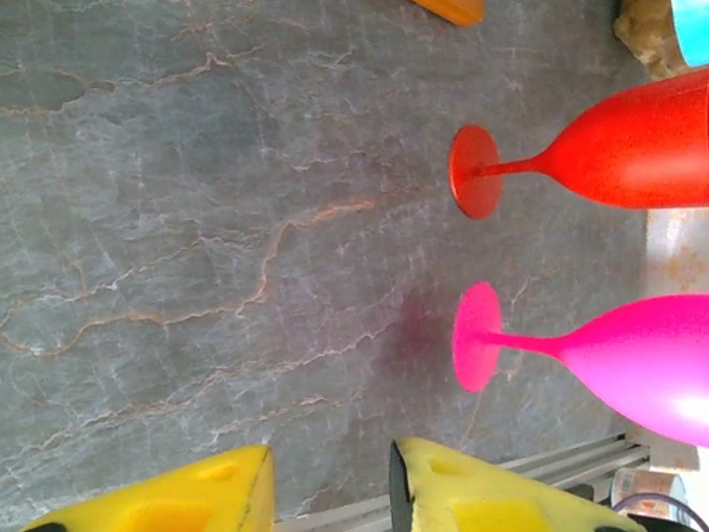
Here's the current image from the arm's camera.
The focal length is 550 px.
the spot at (136, 74) depth value - 0.243 m.
farther object (the spot at (660, 354) | the spot at (147, 492)) - The spot at (660, 354).
depth reading for the spot at (616, 165) - 0.344 m.
